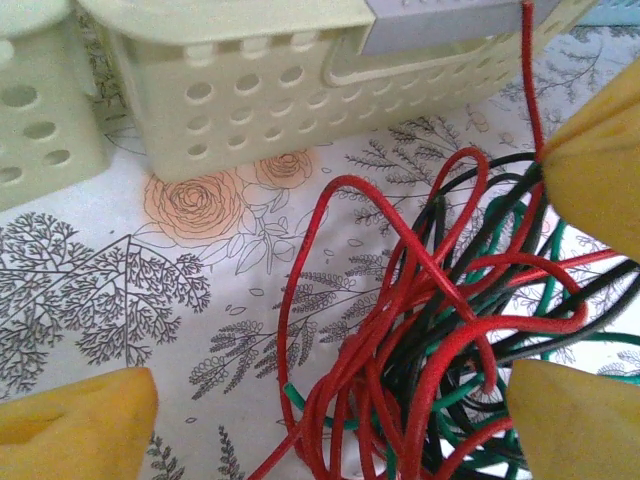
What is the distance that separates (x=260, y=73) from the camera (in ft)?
0.37

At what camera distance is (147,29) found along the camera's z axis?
0.253 ft

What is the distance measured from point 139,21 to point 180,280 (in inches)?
3.57

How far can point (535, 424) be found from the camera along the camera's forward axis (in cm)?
7.8

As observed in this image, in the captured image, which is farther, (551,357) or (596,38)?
(596,38)

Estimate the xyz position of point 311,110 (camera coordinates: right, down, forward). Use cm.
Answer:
(-0.4, -4.9, 14.6)

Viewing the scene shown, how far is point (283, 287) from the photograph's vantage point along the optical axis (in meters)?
0.15

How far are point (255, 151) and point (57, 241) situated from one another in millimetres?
79

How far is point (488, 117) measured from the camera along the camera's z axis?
8.79 inches

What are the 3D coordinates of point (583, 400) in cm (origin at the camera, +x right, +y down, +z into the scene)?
(4.7, 2.9, 7.0)

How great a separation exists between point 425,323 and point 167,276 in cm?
9.3

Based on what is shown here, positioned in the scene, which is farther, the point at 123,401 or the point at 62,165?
the point at 62,165

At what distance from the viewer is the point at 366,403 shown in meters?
0.11

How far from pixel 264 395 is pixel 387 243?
0.267 feet

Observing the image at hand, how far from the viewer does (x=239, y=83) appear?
0.11 metres

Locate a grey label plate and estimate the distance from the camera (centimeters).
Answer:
(440, 24), 11.1 centimeters

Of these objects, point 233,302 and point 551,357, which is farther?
point 551,357

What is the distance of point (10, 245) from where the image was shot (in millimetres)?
133
